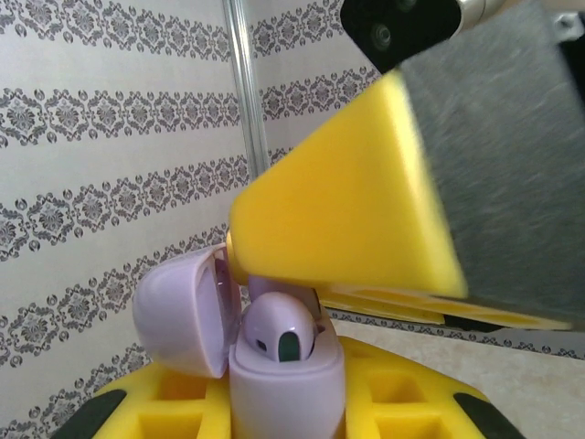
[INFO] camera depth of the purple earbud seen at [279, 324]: 6.0cm.
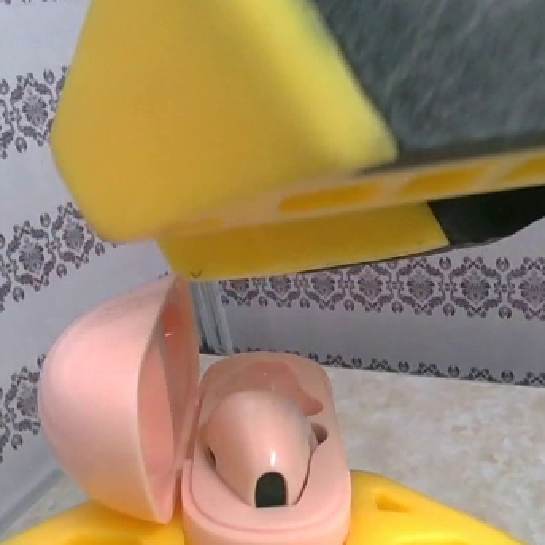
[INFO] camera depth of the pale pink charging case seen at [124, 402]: 6.6cm.
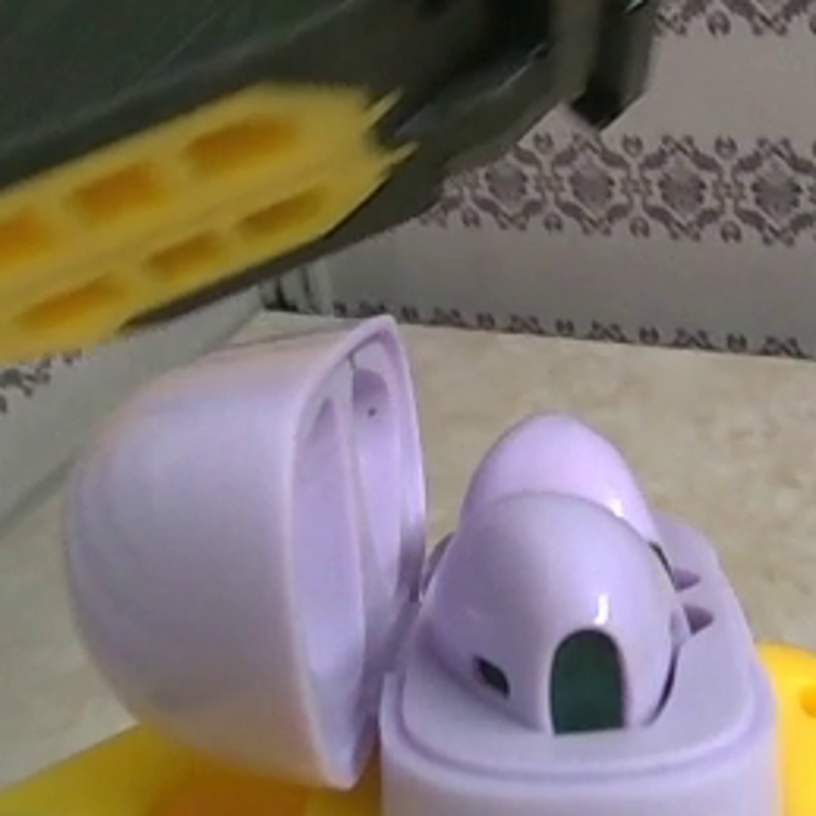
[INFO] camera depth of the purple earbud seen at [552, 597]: 5.8cm.
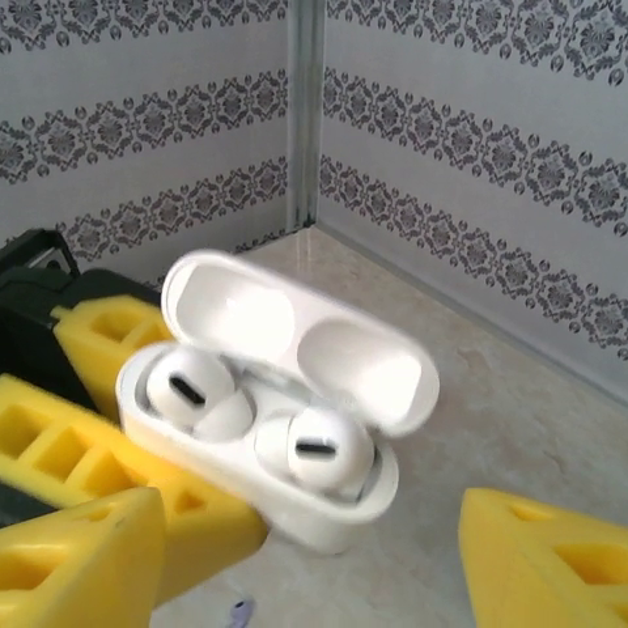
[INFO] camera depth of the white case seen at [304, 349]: 10.6cm.
